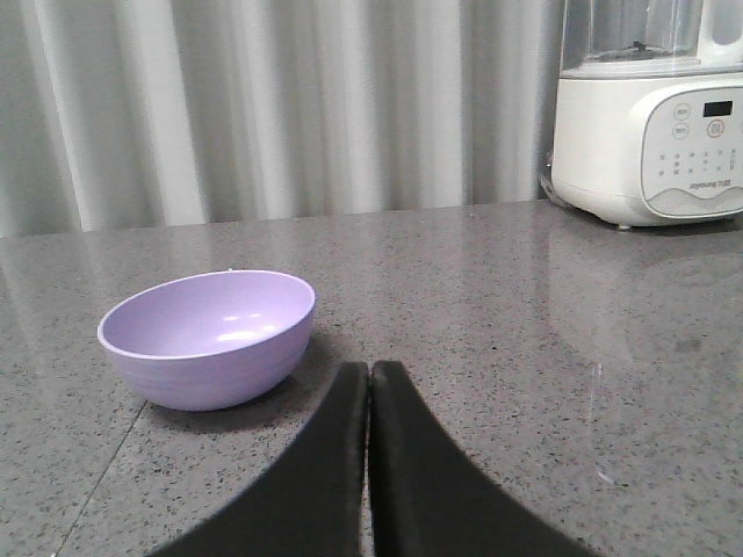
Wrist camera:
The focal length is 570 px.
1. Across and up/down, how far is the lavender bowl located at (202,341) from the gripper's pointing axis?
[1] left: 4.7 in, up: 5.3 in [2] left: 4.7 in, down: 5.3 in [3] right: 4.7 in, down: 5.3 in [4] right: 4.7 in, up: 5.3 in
2
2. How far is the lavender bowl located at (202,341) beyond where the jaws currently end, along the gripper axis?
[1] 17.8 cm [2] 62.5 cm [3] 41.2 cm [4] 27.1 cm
4
